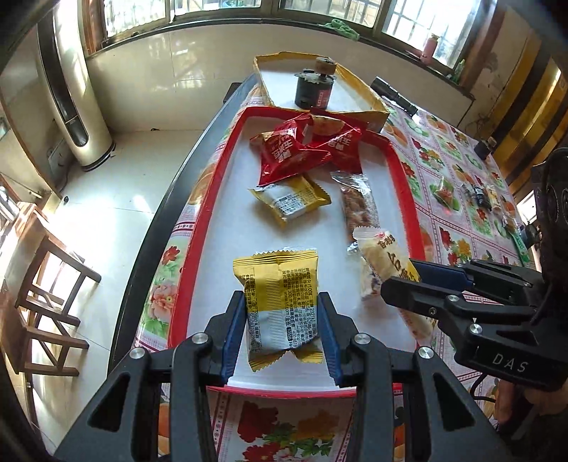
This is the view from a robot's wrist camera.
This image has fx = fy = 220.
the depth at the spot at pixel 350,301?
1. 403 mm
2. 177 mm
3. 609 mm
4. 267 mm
2
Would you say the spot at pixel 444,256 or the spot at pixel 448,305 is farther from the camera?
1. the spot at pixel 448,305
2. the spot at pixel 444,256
2
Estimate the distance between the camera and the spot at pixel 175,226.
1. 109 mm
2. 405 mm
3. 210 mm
3
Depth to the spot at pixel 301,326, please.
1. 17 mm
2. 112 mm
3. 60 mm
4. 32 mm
2
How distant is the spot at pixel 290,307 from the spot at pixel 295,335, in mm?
16 mm.
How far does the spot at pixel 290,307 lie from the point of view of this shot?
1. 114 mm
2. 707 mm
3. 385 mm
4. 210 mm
1
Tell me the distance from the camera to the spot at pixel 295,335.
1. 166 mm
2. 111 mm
2
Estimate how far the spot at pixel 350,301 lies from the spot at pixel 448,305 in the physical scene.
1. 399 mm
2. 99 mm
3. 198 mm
2
